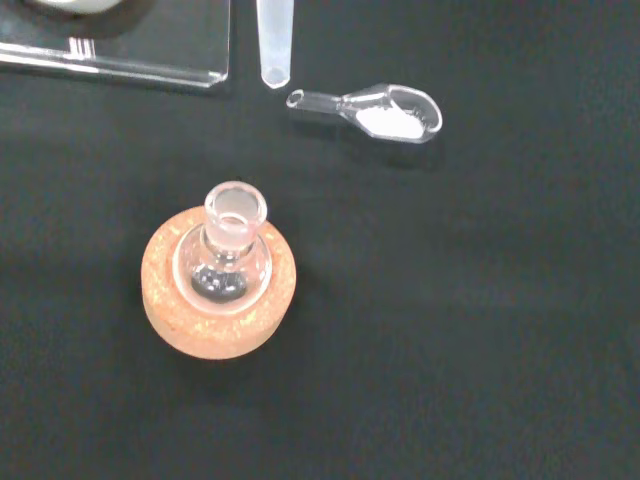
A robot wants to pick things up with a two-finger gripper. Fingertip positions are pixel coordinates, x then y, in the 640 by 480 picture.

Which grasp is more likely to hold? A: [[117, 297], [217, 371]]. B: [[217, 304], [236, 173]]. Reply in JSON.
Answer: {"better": "B", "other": "slips"}

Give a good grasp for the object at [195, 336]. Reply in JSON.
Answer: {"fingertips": [[185, 198], [286, 232]]}

